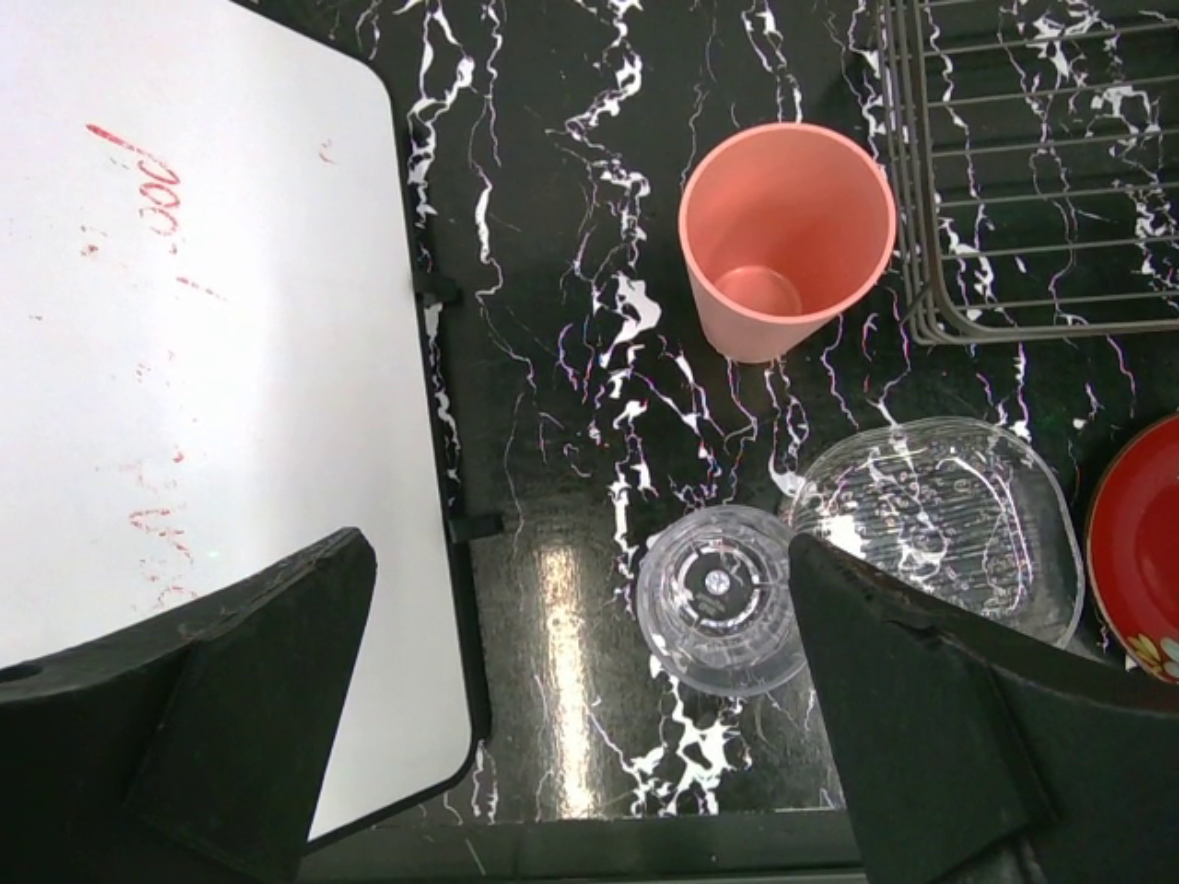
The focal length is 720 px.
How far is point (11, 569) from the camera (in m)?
0.248
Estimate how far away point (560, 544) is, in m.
0.417
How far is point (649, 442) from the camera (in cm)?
41.8
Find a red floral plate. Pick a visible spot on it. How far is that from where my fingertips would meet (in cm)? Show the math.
Where the fingertips would meet: pixel (583, 542), depth ≈ 14.9 cm
Red floral plate: pixel (1132, 544), depth ≈ 36.5 cm
Ahead = object depth − fingertip depth = 36.5 − 14.9 = 21.6 cm
Right of the fingertips ≈ 27.9 cm
Down from the fingertips ≈ 3.0 cm
Distance = √(ahead² + right² + down²) = √(21.6² + 27.9² + 3.0²) = 35.4 cm
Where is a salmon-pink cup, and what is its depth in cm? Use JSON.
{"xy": [787, 210], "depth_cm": 35.7}
